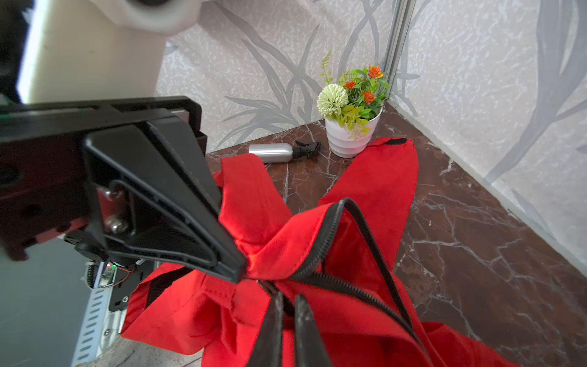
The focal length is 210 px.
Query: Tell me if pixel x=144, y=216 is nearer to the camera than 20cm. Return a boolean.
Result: True
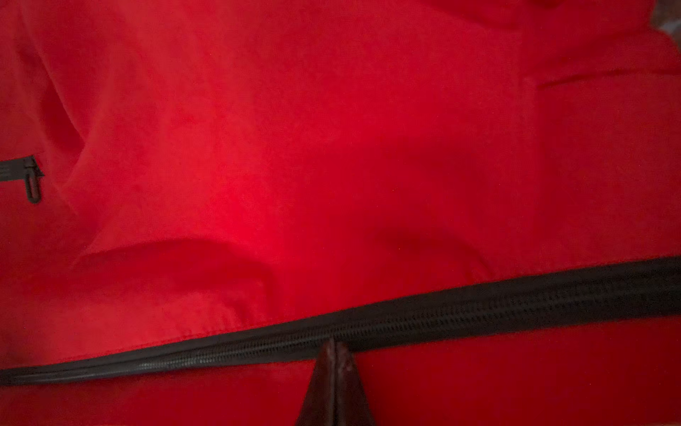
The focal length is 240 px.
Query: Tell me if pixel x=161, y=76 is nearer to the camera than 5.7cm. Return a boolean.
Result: False
